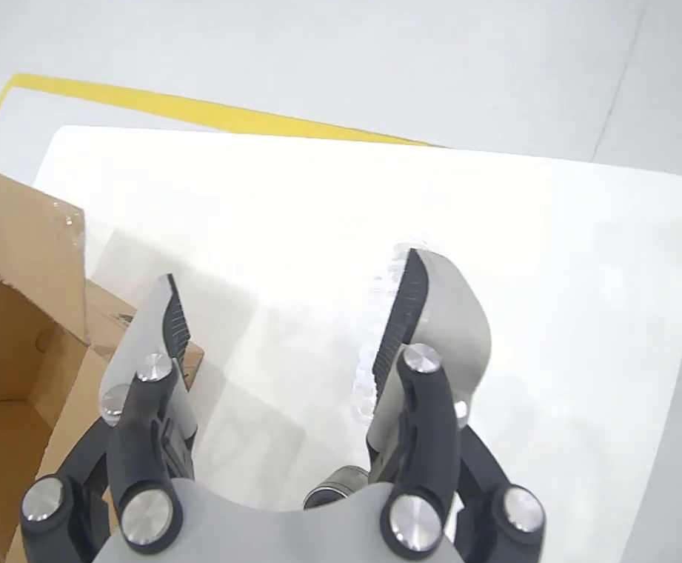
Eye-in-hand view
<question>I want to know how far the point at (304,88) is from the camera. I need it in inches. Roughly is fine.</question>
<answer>52 inches</answer>
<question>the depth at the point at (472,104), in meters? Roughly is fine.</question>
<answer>1.10 meters</answer>
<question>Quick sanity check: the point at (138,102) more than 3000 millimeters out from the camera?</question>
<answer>nope</answer>
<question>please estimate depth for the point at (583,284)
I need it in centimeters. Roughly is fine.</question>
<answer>33 centimeters</answer>
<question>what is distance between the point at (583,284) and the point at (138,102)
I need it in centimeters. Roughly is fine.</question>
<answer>191 centimeters</answer>
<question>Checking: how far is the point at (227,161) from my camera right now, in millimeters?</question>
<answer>469 millimeters</answer>
